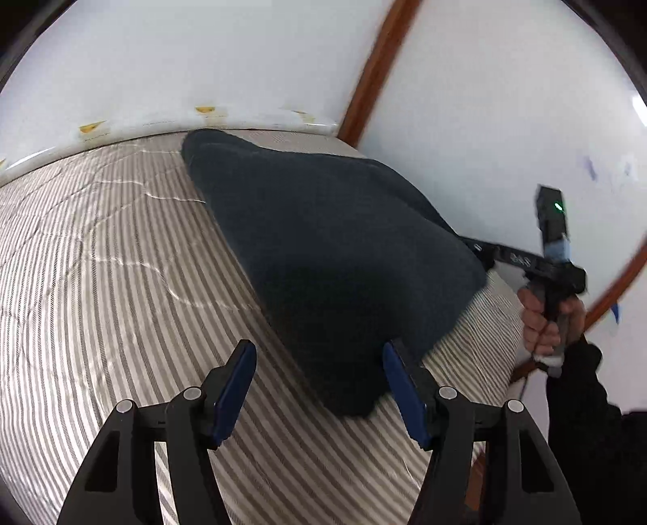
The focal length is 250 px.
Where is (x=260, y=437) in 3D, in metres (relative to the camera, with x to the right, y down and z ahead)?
(-0.034, 0.089, 0.117)

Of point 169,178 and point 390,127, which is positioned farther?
point 390,127

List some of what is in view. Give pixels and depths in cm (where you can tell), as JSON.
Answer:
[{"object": "white roll", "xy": [201, 120], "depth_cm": 36.9}, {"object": "dark navy garment", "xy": [343, 249]}, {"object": "striped mattress", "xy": [100, 283]}]

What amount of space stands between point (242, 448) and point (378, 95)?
0.830m

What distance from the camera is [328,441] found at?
0.126 m

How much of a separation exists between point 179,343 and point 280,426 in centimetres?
8.1

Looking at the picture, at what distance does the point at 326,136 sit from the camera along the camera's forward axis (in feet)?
1.849

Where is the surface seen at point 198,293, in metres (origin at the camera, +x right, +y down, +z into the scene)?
(-0.089, 0.010, 0.166)

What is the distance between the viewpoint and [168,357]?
12.8 centimetres

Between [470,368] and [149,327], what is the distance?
273mm

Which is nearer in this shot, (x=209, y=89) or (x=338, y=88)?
(x=209, y=89)

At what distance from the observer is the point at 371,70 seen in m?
0.520

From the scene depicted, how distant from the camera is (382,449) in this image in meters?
0.130

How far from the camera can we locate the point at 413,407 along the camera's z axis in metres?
0.073

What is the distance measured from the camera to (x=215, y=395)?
0.233 feet

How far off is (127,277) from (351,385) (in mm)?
178

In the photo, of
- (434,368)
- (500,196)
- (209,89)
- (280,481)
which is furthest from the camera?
(500,196)

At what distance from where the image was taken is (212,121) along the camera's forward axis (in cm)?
38.2
